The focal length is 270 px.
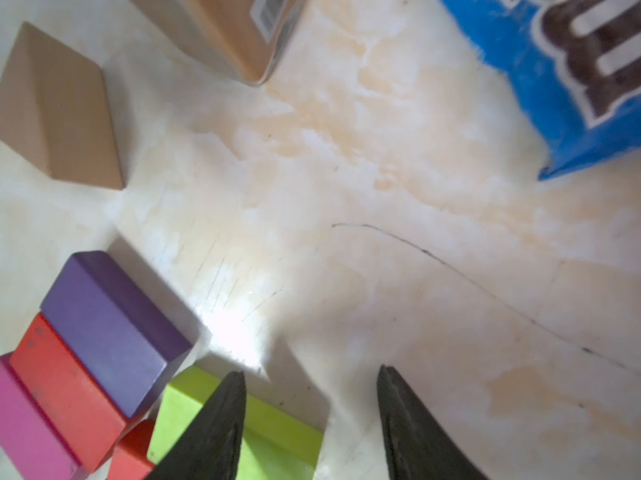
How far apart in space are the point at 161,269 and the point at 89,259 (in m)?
0.029

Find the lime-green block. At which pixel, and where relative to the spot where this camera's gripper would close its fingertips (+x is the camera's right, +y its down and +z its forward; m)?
(281, 432), offset (-0.012, 0.021, 0.008)

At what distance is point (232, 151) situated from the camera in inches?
4.59

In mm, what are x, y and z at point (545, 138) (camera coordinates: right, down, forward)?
(73, -31, 89)

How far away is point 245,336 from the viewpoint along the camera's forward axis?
119mm

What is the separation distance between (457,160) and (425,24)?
5.0 centimetres

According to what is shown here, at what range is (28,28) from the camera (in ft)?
0.322

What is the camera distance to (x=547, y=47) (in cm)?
8.3

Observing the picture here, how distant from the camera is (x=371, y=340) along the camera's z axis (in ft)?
0.360

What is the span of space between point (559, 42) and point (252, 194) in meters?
0.113

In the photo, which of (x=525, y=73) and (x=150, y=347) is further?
(x=150, y=347)

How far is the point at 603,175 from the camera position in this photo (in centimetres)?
9.5

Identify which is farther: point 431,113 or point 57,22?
point 57,22

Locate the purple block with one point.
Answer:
(110, 328)

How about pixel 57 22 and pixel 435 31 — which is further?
pixel 57 22

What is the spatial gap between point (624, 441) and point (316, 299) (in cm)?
11.2

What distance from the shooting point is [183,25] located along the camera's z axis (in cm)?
8.4

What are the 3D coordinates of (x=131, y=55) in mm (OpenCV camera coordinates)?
(-92, -84, 125)

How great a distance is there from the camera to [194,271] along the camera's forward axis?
4.79 inches
